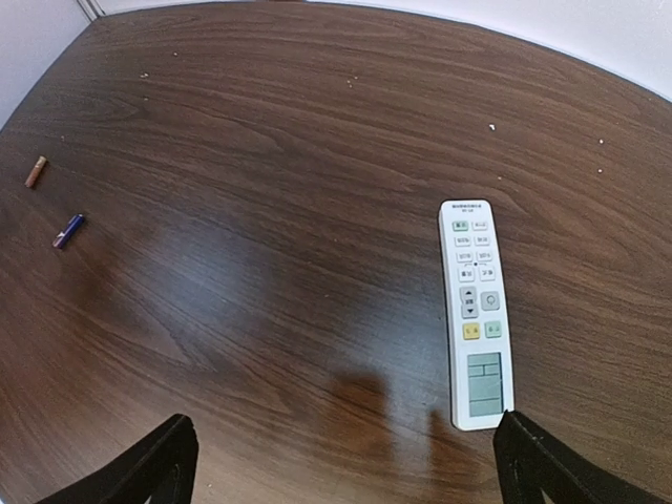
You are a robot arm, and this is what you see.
The Euclidean distance from the remote control at (479, 313) to the spot at pixel (512, 252) measures 2.5 inches.
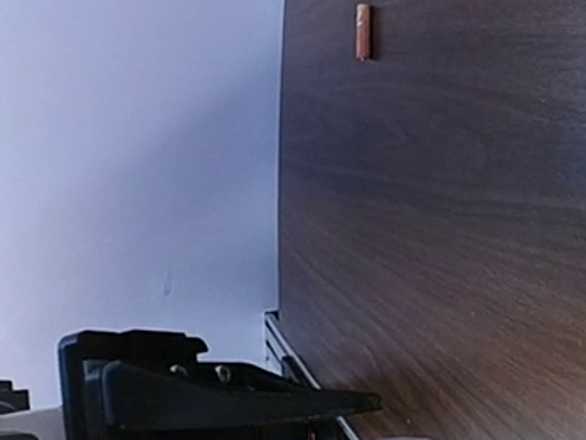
The Euclidean distance from the spot at pixel (381, 346) to the orange-red battery at (366, 34) measures 9.5 inches.
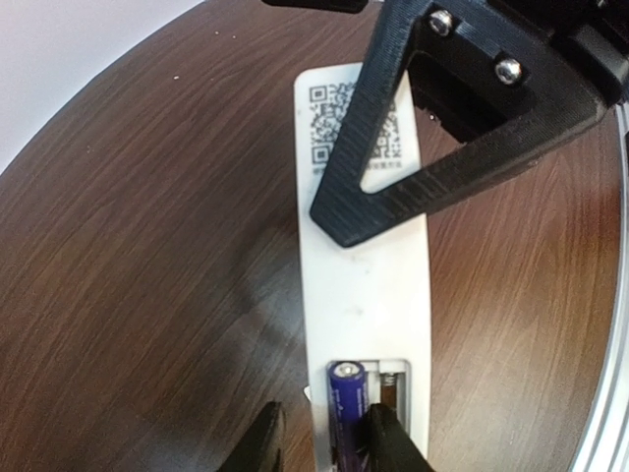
The Euclidean distance from the white remote control at (369, 295) to the bluish-purple battery at (348, 414) measures 1.3 inches.
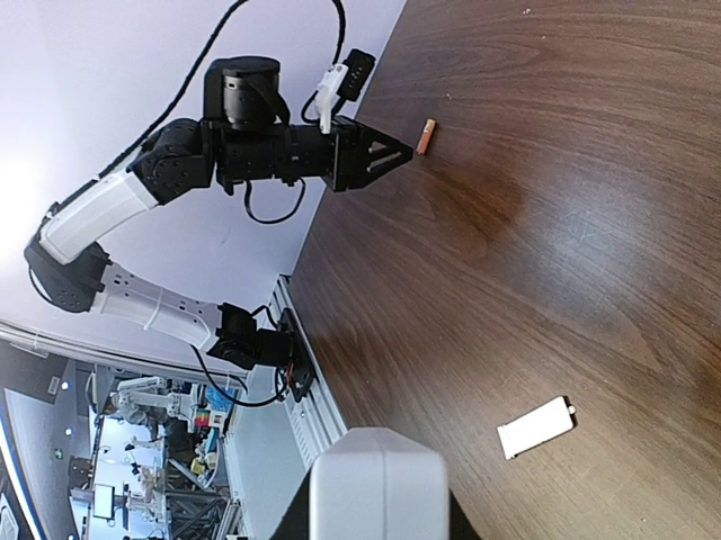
The Euclidean distance from the remote control at (536, 428) to the spot at pixel (532, 47) measures 13.4 inches.
